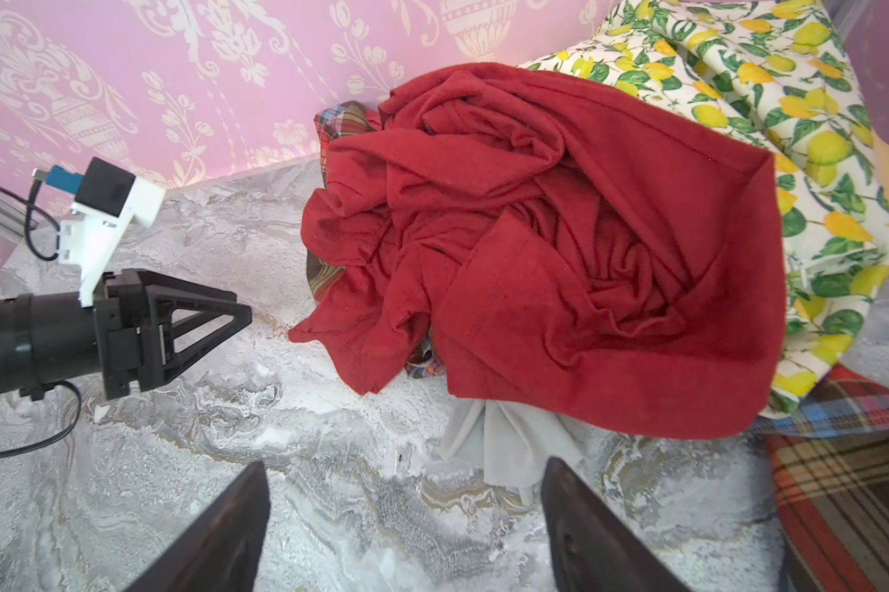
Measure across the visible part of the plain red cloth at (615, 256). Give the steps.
True size ≈ 32.3 cm
Opposite edges: (305, 210), (784, 281)
Size in pixels = √((784 − 305)² + (281 − 210)²) = 484 px
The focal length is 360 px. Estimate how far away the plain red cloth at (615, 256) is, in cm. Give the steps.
Distance from the camera = focal length × true size ÷ size in pixels = 360 × 32.3 ÷ 484 = 24.0 cm
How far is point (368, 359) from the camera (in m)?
0.289
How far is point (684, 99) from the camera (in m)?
0.274
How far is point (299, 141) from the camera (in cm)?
52.3
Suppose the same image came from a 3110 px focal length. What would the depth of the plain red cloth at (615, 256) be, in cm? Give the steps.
Distance from the camera = focal length × true size ÷ size in pixels = 3110 × 32.3 ÷ 484 = 207.5 cm
